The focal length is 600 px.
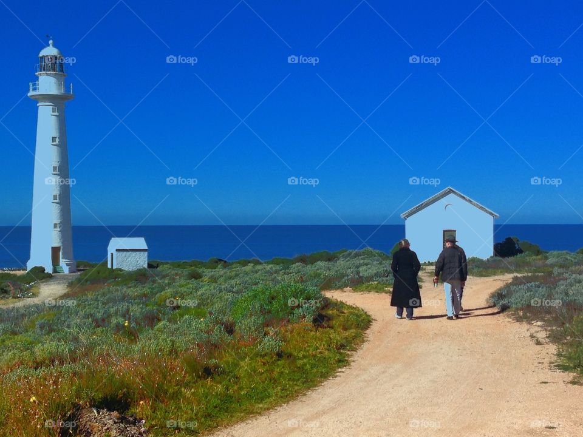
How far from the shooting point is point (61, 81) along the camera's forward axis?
119ft

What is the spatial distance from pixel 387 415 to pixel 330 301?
6.87 metres

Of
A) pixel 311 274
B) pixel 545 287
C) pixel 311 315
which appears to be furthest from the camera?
pixel 311 274

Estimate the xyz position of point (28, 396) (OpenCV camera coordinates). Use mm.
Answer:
(-3068, 2070, 7000)

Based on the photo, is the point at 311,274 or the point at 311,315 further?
the point at 311,274

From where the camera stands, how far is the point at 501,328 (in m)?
12.0

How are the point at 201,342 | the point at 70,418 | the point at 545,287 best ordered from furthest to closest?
the point at 545,287, the point at 201,342, the point at 70,418

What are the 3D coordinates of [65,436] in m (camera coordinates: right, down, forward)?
(-2.44, 2.36, 6.50)

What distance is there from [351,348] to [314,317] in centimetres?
148

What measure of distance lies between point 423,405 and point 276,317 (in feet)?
15.6

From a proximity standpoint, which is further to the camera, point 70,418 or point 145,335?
point 145,335

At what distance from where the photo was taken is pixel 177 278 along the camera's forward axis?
87.2 feet

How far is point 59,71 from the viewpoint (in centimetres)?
3641

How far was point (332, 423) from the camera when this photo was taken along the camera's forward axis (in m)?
6.93

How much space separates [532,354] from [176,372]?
579 cm

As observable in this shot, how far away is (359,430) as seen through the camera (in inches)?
264

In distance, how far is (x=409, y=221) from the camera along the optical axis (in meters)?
35.0

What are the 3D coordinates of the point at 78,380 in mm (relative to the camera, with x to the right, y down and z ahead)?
(-2663, 2019, 7492)

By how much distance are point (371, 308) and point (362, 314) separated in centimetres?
172

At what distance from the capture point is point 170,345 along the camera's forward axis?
9500 millimetres

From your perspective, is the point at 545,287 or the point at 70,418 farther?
the point at 545,287

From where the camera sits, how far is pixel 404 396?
25.7 ft

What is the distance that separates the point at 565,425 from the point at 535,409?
0.56m
